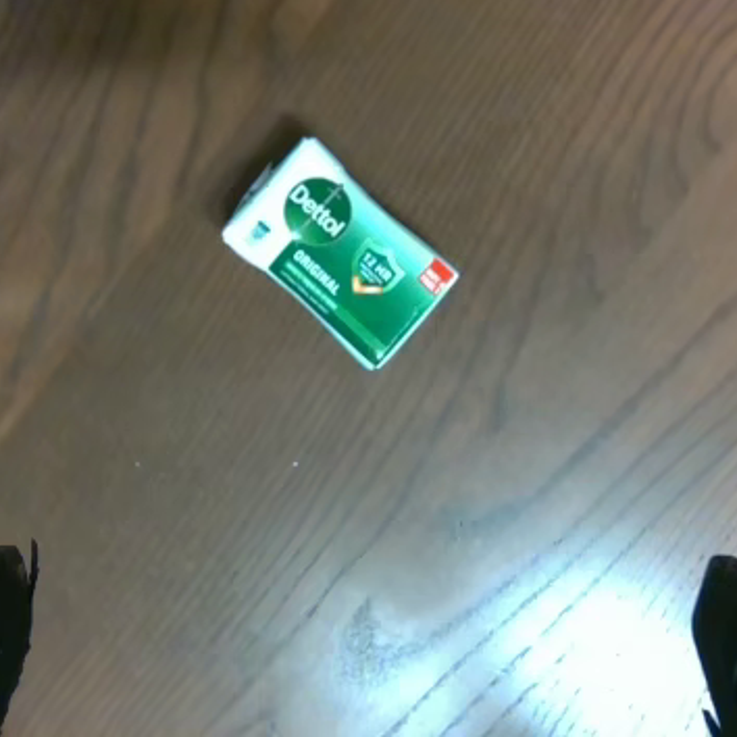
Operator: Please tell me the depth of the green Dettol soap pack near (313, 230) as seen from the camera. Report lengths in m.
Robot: 0.275m
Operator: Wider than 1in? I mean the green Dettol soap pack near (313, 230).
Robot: yes
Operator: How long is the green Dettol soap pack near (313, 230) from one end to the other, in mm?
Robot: 88mm
